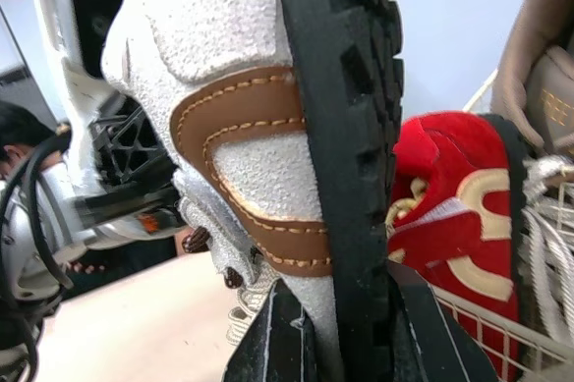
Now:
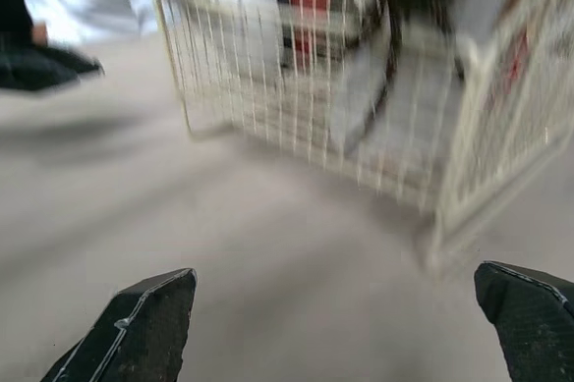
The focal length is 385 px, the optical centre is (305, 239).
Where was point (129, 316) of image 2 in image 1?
on the gripper
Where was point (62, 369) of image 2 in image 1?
on the gripper
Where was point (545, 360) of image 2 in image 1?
on the gripper
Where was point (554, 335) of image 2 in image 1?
on the gripper
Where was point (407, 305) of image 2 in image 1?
out of view
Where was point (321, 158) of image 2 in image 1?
out of view
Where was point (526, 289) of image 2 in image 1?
on the gripper
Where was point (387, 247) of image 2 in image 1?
out of view
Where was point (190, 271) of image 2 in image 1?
on the gripper
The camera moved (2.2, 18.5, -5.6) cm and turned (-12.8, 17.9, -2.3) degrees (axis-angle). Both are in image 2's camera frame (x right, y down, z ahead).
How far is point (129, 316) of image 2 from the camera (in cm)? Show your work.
Same point in image 1: it moves with the camera, so can't triangulate
Depth by eye ≈ 6.8 cm
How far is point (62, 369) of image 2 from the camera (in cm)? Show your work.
Same point in image 1: it moves with the camera, so can't triangulate
Depth by eye ≈ 5.9 cm
